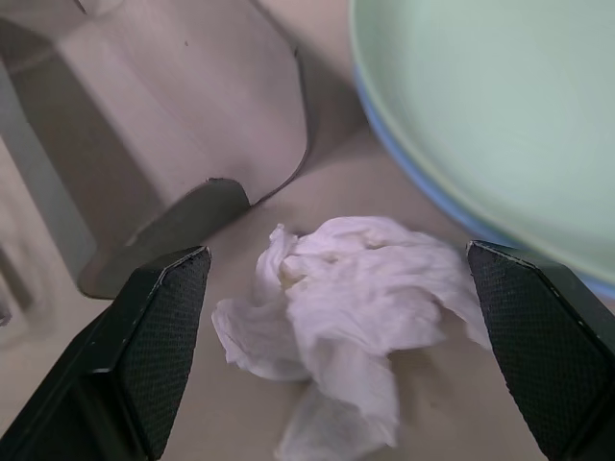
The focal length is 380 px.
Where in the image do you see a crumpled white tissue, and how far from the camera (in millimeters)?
(341, 308), 92 millimeters

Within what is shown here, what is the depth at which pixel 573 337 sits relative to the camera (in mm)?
61

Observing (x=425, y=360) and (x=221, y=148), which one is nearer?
(x=425, y=360)

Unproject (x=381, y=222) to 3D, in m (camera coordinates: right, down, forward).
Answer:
(0.023, -0.002, 0.109)

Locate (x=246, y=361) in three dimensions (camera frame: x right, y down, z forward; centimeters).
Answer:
(-1.5, 3.4, 9.9)

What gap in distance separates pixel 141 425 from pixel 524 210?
107mm

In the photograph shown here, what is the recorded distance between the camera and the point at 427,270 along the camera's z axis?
9.4cm

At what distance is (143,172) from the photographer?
149 millimetres

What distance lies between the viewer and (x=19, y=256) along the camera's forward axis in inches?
5.39

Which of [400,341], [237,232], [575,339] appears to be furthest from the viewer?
[237,232]

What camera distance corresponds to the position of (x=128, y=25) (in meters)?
0.187

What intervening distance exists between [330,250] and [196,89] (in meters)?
0.103

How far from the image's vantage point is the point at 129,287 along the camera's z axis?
6.9 centimetres

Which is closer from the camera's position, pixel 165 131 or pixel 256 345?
pixel 256 345

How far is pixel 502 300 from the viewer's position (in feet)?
0.270

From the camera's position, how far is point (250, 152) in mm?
145

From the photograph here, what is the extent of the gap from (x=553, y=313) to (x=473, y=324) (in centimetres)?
2.7

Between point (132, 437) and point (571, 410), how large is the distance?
0.072m
